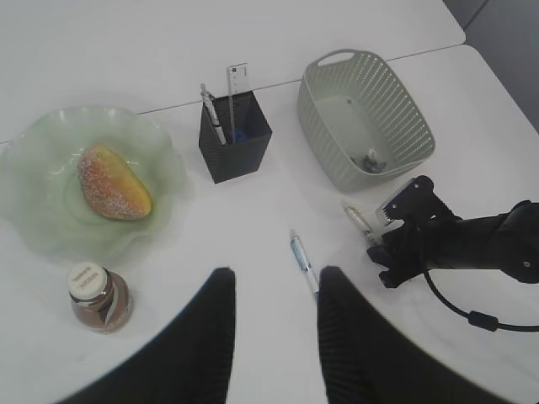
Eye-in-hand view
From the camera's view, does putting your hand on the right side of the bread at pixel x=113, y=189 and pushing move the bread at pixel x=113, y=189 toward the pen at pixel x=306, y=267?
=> No.
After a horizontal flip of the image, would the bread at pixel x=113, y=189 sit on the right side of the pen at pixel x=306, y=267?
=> Yes.
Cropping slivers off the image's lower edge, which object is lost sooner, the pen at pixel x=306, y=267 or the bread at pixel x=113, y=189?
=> The pen.
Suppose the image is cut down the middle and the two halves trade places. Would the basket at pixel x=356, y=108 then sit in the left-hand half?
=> Yes.
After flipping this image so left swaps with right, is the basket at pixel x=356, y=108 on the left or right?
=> Left.
